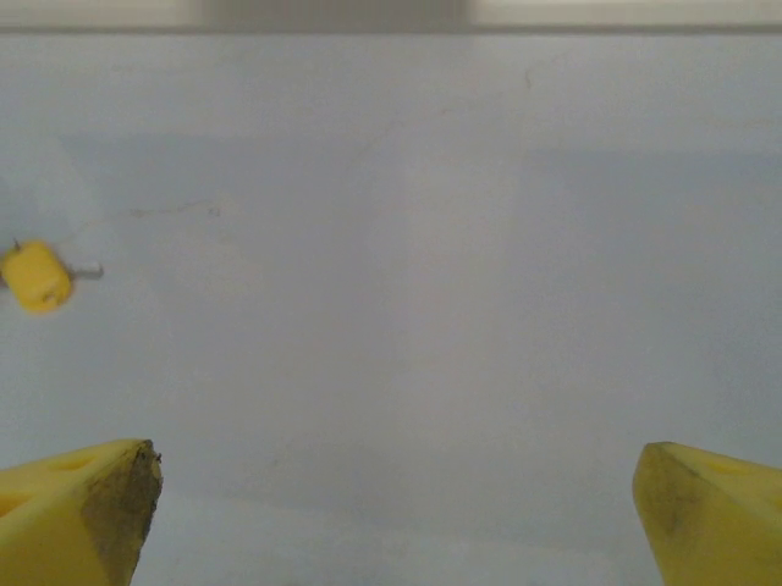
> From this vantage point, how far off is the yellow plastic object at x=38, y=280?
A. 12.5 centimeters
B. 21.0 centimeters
B. 21.0 centimeters
